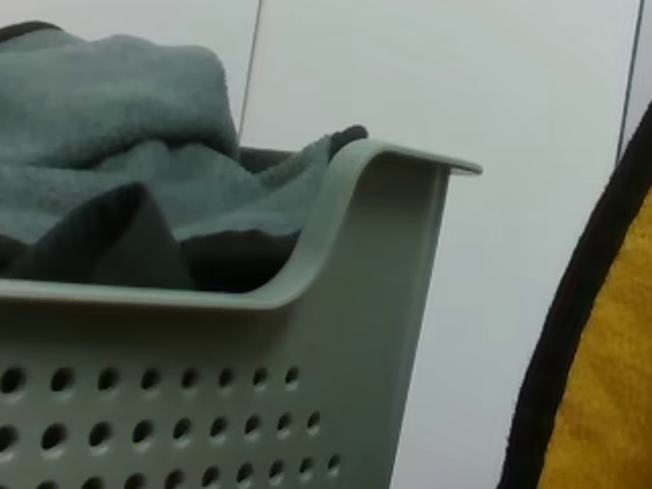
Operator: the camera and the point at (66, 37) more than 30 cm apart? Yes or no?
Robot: yes
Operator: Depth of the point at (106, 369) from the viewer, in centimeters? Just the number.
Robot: 23.0
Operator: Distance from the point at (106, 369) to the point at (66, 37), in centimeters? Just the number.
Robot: 25.2
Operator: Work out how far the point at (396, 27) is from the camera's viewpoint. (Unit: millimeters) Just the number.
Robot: 677
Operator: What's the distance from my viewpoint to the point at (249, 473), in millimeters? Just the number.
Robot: 265
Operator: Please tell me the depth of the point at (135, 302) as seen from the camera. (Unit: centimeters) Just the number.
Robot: 22.0
